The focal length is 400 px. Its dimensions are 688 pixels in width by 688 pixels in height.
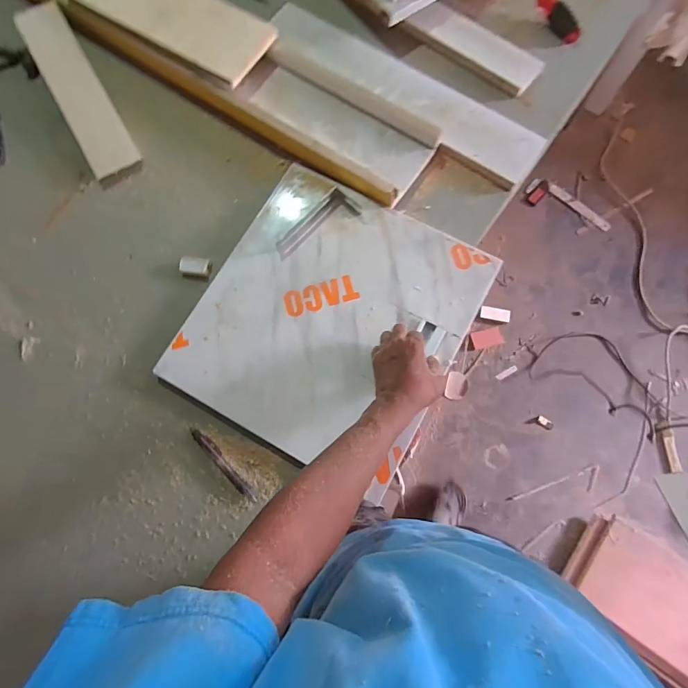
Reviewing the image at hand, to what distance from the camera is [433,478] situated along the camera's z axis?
1.347 m

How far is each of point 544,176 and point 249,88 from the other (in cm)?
143.1

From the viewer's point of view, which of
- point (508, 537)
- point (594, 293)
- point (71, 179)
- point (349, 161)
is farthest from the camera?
point (594, 293)

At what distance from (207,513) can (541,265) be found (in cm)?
145.3

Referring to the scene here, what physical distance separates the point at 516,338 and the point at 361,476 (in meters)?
1.228

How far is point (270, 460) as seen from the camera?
58.4 centimetres

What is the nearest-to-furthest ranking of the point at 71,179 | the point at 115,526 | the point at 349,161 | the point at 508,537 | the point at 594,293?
the point at 115,526, the point at 349,161, the point at 71,179, the point at 508,537, the point at 594,293

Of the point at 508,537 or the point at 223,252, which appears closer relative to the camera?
the point at 223,252

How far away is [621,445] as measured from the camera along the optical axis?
1.342 meters

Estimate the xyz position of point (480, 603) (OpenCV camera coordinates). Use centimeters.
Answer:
(9.2, 17.4, 26.9)

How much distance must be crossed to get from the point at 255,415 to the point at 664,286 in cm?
164.4

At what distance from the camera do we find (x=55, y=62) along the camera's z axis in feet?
2.509

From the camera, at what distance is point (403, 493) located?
52.09 inches

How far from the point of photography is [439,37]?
742 mm

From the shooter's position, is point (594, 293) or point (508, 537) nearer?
point (508, 537)

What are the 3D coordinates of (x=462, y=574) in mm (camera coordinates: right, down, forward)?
(88, 172, 299)

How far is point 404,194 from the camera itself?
26.79 inches

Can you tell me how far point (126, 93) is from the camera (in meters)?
0.772

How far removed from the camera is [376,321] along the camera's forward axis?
610 millimetres

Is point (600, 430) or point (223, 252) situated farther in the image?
point (600, 430)

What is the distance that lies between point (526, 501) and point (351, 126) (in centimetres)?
124.3

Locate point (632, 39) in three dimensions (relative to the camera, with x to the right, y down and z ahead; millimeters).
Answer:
(1059, -1120, 1471)

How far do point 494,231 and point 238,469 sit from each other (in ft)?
4.493
